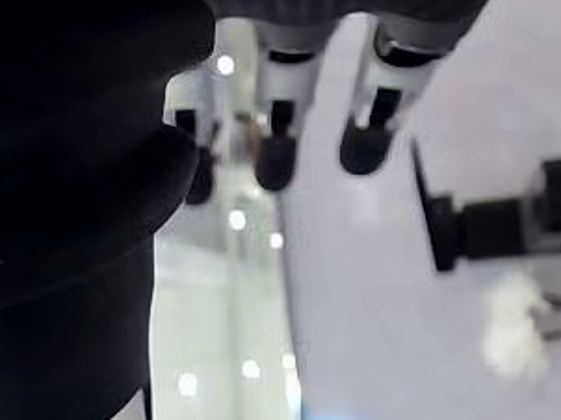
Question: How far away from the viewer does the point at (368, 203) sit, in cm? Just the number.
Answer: 47.2

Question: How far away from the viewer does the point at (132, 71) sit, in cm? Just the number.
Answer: 5.5

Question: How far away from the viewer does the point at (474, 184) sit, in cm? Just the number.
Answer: 44.5

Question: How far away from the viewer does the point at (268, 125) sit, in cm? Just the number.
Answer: 16.5

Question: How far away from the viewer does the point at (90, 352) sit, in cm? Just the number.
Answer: 6.4

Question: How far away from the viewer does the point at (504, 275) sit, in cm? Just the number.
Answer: 39.9

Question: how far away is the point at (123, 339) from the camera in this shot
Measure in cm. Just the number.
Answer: 6.8

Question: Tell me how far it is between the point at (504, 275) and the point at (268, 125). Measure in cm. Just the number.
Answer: 29.1

